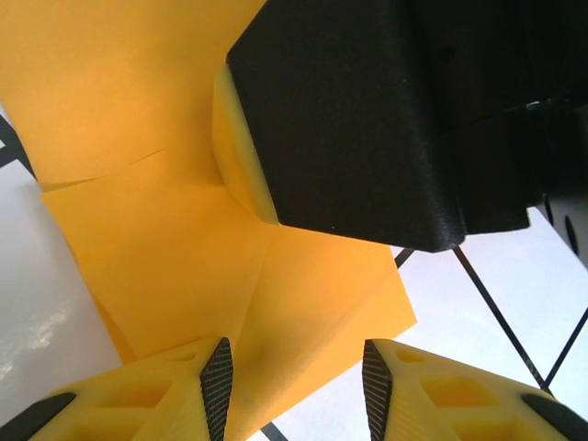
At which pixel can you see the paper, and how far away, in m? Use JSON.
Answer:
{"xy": [175, 265], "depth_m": 0.104}

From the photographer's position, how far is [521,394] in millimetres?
62

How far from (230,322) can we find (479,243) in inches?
4.41

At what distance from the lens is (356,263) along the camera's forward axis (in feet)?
0.42

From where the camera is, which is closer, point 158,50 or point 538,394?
point 538,394

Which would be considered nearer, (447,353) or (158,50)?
(158,50)

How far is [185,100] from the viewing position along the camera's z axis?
0.11 meters

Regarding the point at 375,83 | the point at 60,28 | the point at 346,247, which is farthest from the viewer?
the point at 346,247

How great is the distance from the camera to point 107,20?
0.332 ft

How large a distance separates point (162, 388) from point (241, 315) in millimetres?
43

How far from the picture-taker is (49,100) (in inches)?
3.70

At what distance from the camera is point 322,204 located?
0.07m

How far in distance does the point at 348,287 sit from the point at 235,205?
0.05 meters

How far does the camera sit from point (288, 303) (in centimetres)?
11.8

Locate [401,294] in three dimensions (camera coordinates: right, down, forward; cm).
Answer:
(4.1, 2.7, 13.7)

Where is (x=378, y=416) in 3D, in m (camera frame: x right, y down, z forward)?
(0.019, 0.043, 0.079)

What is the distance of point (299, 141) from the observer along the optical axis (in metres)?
0.07

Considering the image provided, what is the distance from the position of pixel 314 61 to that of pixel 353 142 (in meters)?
0.02
